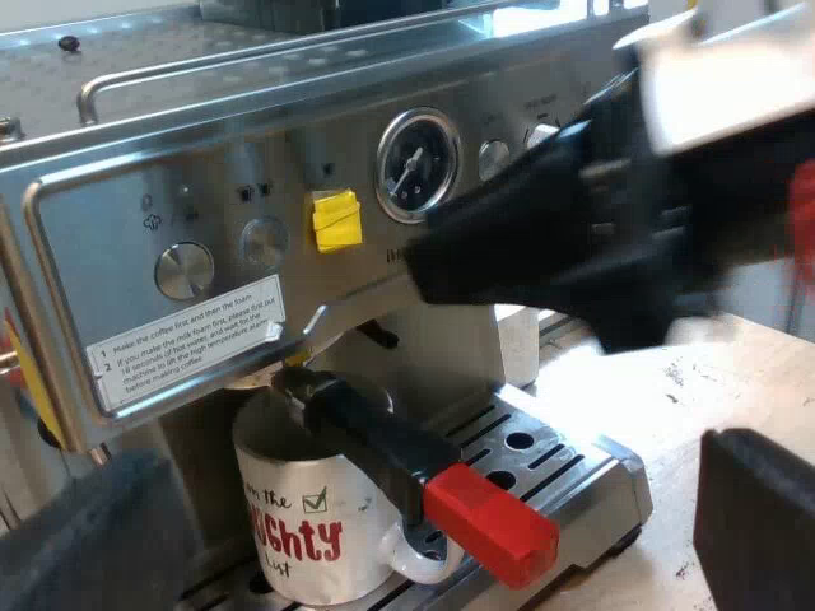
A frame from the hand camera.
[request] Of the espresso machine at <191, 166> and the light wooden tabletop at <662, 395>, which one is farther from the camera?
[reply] the light wooden tabletop
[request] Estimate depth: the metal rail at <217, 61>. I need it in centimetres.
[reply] ~24.9 cm
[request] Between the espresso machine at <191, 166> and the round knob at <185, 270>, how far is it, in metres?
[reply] ~0.034 m
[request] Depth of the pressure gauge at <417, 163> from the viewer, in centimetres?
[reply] ~30.5 cm
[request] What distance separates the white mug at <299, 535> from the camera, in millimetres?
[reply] ~371 mm
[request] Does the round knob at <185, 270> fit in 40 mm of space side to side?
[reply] yes
